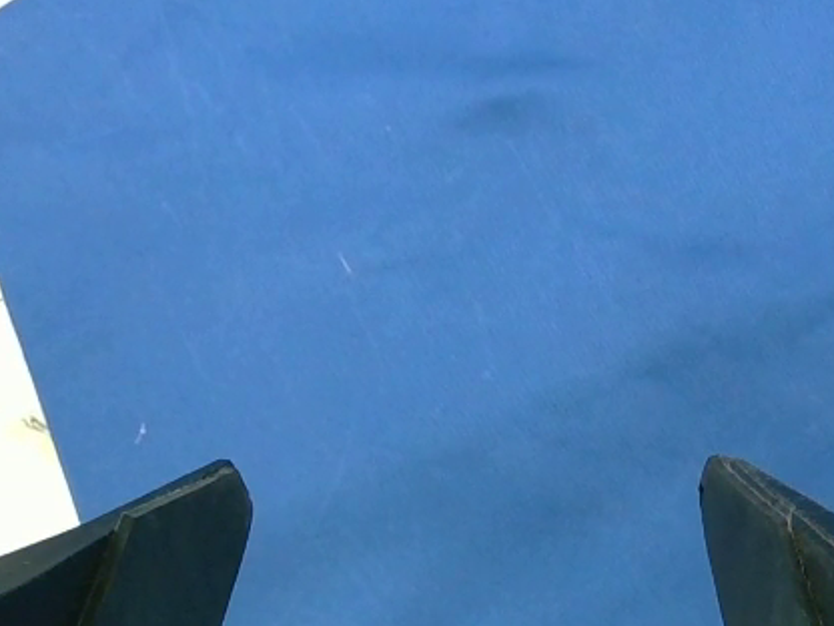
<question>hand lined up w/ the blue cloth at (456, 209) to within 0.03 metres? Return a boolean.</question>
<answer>false</answer>
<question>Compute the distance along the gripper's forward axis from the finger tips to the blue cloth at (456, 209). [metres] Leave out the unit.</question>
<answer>0.145</answer>
